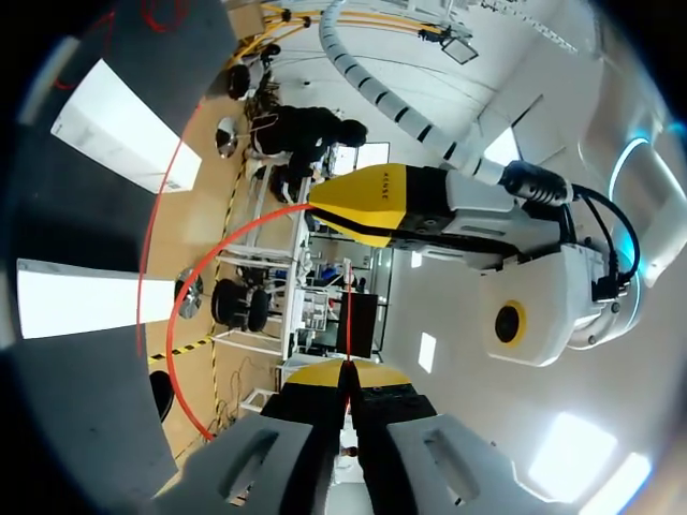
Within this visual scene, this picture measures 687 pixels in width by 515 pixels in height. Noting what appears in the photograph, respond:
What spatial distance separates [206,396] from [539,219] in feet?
7.733

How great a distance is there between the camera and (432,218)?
0.093 meters

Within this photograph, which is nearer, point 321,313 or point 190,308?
point 190,308

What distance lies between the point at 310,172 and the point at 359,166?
2.372 feet

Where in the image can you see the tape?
[348,315]

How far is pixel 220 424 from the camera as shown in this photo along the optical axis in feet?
5.420

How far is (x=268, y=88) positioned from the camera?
5.816 ft

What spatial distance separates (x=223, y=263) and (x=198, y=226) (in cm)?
55.3

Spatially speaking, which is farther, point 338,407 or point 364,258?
point 364,258

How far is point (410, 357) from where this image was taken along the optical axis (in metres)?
3.953

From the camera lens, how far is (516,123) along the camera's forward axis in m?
1.470

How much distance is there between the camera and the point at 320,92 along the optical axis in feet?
7.261

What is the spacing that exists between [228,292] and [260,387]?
8.126ft

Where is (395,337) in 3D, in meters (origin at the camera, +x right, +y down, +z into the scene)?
(1.099, 1.784, 5.097)

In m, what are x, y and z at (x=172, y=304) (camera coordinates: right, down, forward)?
(-0.283, 0.067, 0.276)

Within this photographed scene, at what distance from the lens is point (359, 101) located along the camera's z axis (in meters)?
2.354

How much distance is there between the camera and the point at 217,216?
1672 millimetres

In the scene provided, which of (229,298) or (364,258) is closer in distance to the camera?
(229,298)
